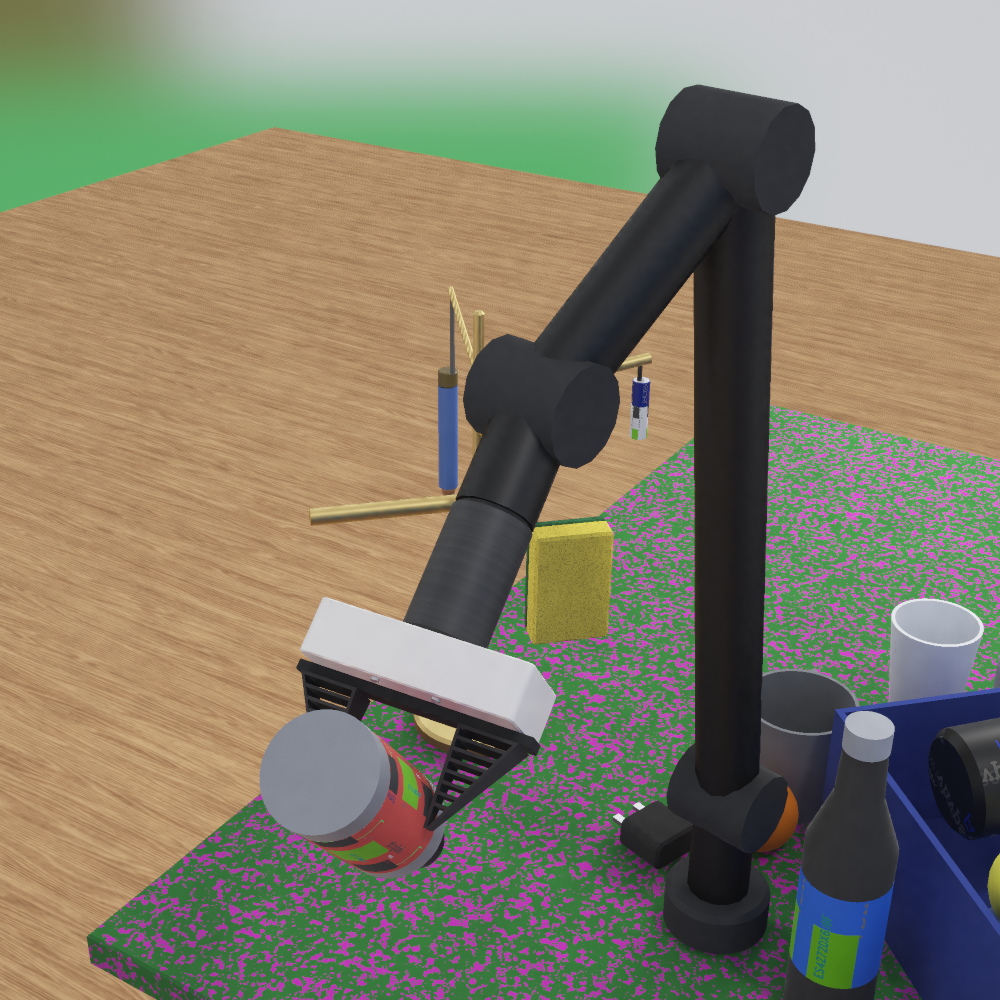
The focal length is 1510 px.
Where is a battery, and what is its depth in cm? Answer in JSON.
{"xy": [639, 408], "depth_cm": 120.9}
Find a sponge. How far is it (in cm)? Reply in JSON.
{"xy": [568, 580], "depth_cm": 104.6}
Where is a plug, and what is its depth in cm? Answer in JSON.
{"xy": [655, 834], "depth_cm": 114.9}
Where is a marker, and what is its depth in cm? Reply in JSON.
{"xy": [448, 430], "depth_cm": 129.0}
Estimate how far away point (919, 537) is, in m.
1.62
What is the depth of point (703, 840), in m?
1.05
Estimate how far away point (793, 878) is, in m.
1.15
